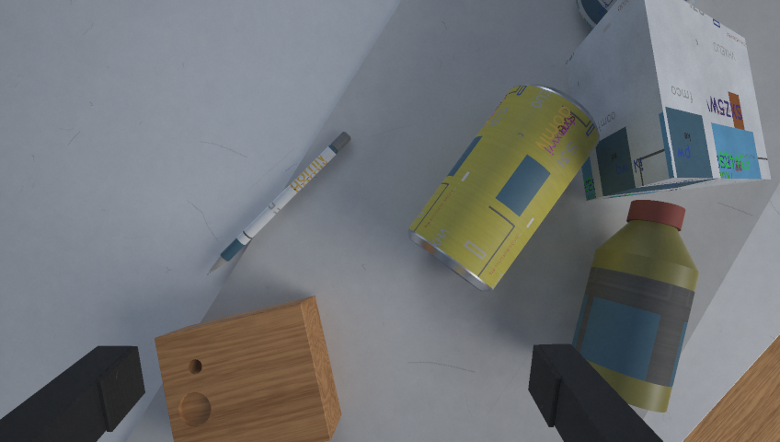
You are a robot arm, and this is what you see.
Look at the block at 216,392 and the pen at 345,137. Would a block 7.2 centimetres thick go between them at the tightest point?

no

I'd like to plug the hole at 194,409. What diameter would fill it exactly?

2.1 centimetres

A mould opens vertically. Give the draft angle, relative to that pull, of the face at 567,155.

57 deg

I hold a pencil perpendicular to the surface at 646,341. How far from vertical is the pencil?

9 deg

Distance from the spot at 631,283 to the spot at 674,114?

9.6 centimetres

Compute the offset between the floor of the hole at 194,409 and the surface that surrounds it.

0.3 centimetres

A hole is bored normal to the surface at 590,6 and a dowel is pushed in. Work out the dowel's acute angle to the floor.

0 deg

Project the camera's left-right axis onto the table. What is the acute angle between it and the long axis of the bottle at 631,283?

74 deg

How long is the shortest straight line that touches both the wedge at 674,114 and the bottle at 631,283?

0.5 centimetres

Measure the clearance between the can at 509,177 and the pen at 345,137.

7.8 centimetres

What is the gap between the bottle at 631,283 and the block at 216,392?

15.5 centimetres

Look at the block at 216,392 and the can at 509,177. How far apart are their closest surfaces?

8.1 centimetres

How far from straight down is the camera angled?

5 deg

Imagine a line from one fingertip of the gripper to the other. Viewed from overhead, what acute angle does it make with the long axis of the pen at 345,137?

45 deg

